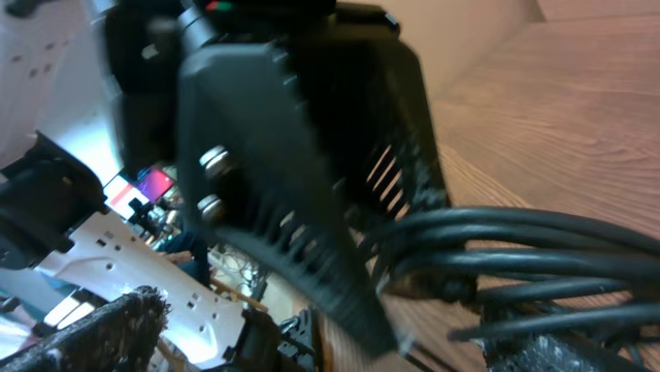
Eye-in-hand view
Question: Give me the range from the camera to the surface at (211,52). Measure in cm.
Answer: 7.4 cm

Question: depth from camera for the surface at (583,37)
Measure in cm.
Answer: 64.7 cm

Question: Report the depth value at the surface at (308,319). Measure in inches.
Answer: 21.0 in

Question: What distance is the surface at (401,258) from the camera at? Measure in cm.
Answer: 10.0 cm

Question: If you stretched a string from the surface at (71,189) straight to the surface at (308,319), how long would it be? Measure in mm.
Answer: 373 mm

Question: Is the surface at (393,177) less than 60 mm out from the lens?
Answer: No

